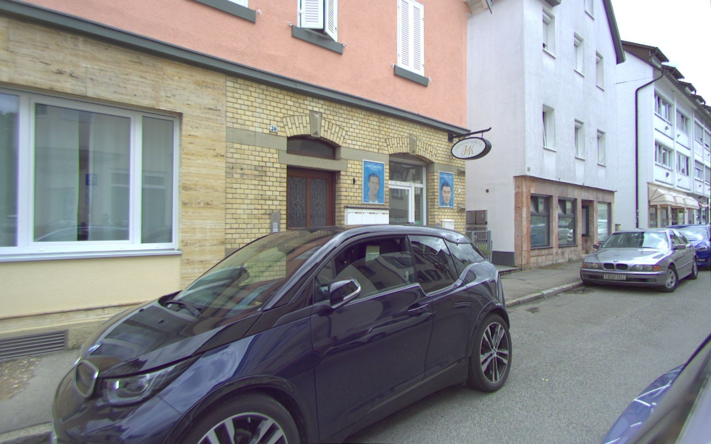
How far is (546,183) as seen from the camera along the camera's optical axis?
1245cm

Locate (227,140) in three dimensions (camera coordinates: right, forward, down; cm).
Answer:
(-196, 583, -117)

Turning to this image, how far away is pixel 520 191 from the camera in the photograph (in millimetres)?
11714

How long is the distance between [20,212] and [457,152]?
8.27 m

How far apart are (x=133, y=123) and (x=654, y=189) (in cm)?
2450

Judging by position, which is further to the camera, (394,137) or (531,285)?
(531,285)

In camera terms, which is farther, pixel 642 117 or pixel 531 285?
pixel 642 117

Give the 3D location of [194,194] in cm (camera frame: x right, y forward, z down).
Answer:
(-235, 553, -33)

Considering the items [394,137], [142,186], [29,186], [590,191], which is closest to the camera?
[29,186]

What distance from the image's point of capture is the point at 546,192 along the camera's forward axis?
1267 cm

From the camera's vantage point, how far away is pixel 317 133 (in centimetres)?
687

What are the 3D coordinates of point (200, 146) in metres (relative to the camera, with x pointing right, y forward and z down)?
(-2.28, 5.56, -1.04)

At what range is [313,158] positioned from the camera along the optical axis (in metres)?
6.81

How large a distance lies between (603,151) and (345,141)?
1438 centimetres

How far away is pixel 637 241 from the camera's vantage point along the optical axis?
34.2ft

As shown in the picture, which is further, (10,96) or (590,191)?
(590,191)

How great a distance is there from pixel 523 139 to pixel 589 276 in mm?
4481

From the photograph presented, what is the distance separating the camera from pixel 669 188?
20427 mm

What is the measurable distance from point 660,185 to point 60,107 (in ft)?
88.1

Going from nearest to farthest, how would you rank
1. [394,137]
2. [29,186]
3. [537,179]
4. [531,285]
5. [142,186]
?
[29,186], [142,186], [394,137], [531,285], [537,179]

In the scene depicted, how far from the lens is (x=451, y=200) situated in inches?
369

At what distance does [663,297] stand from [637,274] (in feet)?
2.80

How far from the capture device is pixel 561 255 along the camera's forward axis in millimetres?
13185
